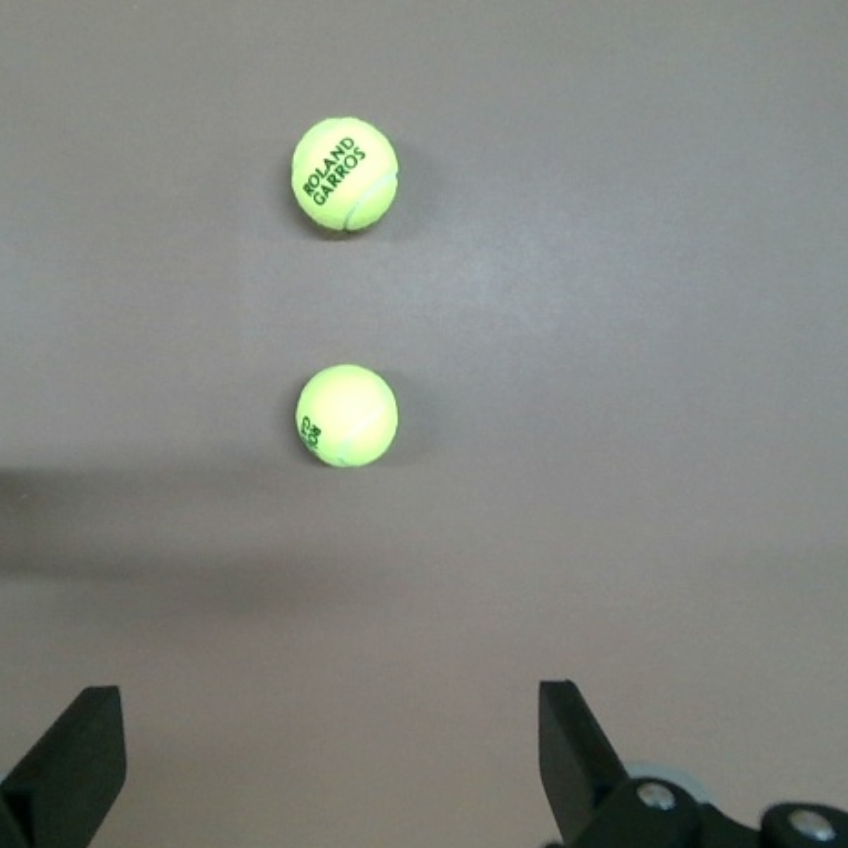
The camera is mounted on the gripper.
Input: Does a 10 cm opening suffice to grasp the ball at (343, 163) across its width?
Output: Yes.
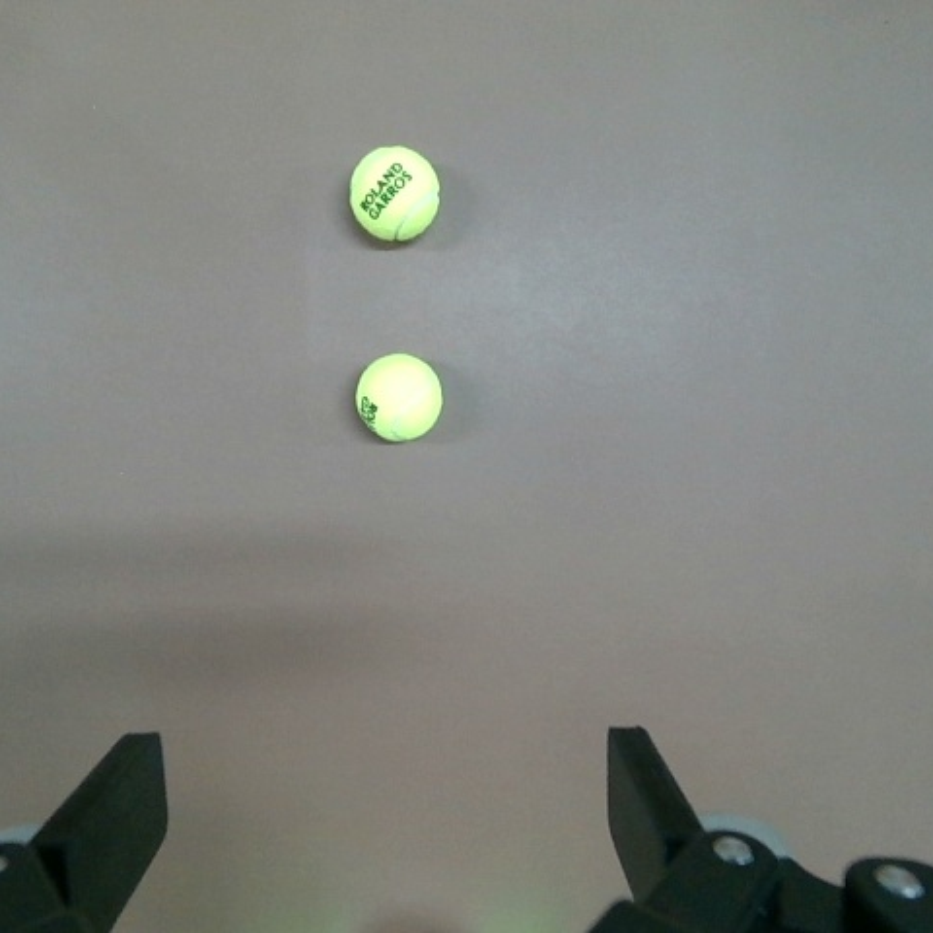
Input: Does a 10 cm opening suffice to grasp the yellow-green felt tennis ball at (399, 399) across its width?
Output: Yes.
